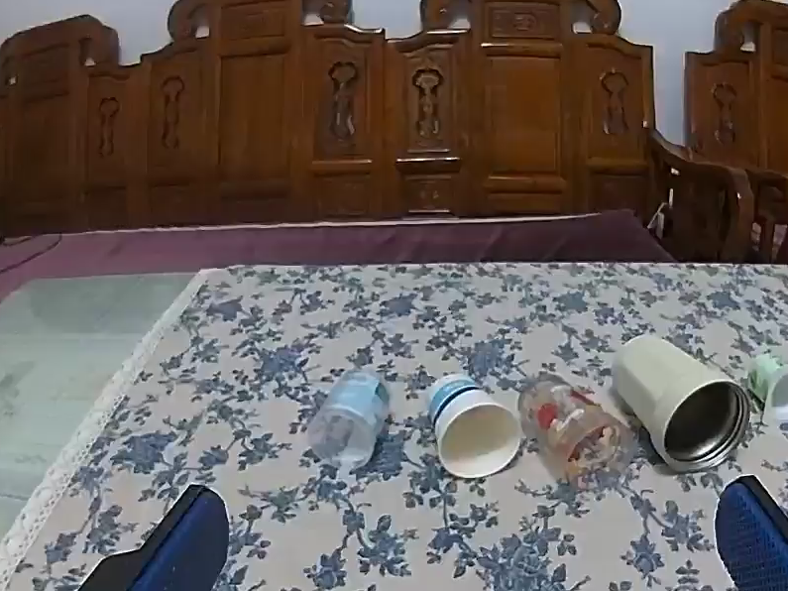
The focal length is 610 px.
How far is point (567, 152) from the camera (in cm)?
153.9
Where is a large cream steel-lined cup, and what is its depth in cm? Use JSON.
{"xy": [692, 413], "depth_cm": 50.7}
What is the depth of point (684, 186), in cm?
128.9
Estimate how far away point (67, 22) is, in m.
1.374
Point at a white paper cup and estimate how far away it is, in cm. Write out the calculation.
Location: (477, 430)
Endpoints: (434, 434), (513, 414)
Apparent size = √((513 − 434)² + (434 − 414)²) = 81 px
True size ≈ 6.7 cm
Distance = focal length × true size ÷ apparent size = 610 × 6.7 ÷ 81 = 50.5 cm
